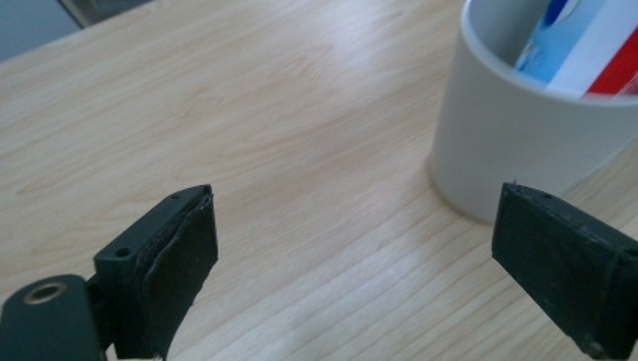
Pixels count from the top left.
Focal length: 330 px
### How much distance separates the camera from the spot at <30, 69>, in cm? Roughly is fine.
I'd estimate 30 cm.

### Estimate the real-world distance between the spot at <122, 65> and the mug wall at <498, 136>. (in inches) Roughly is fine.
Roughly 12 in.

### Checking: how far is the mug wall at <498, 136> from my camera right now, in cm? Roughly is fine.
12 cm or so.

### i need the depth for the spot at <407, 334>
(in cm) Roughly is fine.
It's about 15 cm away.

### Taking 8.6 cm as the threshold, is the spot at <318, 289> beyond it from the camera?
yes

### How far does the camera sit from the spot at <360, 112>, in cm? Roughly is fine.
Estimated at 23 cm.

